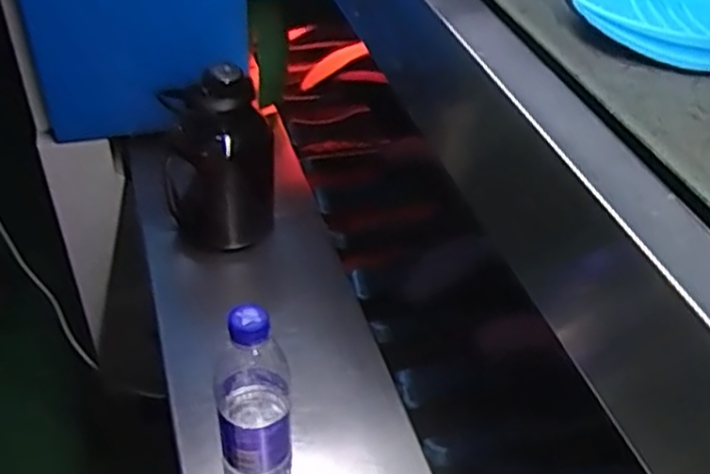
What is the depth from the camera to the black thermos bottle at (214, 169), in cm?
90.6
